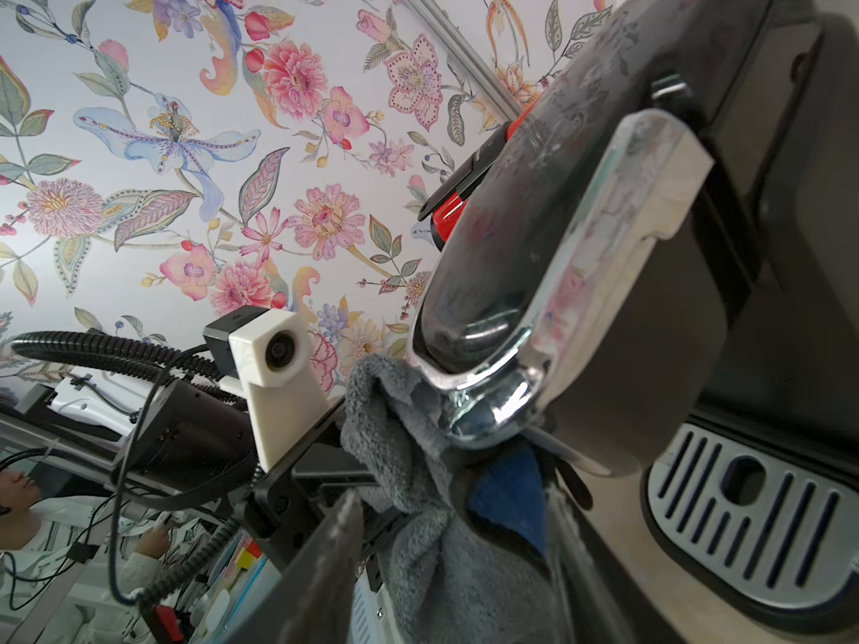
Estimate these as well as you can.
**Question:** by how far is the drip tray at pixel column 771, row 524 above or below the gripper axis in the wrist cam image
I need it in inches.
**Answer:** Down 4.2 inches

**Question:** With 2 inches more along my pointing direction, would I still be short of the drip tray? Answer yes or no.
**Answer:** Yes

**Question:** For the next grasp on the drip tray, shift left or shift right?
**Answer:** Right

